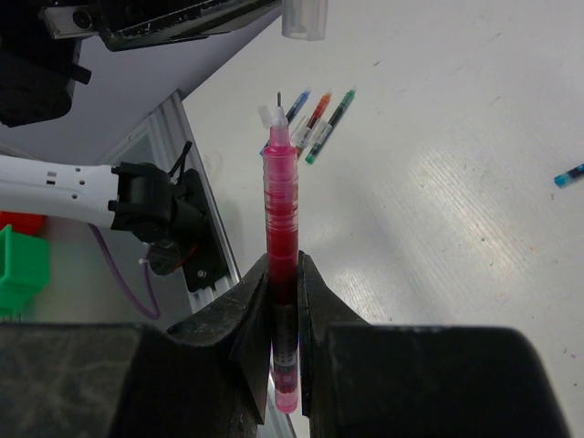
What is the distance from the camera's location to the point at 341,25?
54.2 cm

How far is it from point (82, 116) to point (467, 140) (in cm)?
65.1

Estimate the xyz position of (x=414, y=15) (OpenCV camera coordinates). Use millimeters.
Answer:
(158, -274, 483)

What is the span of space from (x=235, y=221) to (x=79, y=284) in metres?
0.363

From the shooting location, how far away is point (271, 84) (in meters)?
0.576

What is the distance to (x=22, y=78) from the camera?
0.704 feet

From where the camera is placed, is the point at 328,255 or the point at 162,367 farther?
the point at 328,255

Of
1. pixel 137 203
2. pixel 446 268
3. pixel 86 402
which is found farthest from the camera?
pixel 137 203

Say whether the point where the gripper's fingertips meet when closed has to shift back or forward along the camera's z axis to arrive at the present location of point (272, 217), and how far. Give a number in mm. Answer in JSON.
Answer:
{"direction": "back", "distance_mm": 45}

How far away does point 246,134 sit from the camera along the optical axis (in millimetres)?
570

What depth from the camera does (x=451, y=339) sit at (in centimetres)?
3.4

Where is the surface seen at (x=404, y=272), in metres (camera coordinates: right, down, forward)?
(0.116, 0.061, 0.394)

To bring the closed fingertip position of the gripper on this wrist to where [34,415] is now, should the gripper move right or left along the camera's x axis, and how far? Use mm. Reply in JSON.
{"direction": "left", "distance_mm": 17}

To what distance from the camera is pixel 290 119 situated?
534mm

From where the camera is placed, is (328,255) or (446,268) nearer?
(446,268)

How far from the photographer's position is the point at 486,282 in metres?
0.353

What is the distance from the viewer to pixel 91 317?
619mm

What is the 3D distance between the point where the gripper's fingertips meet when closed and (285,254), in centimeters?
4.0

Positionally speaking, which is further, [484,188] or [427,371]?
[484,188]

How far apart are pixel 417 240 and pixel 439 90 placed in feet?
0.618

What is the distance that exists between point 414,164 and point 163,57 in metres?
0.479

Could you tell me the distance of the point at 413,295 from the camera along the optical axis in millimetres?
383

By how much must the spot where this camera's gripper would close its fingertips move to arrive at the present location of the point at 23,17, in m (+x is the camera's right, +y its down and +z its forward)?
(-0.153, -0.133, 0.055)

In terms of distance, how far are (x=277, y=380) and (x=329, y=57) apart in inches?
19.73

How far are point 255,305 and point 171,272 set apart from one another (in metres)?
0.495

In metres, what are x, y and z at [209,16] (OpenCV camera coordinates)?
(-0.029, -0.065, 0.115)

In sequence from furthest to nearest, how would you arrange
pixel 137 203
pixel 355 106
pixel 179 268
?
pixel 179 268
pixel 355 106
pixel 137 203
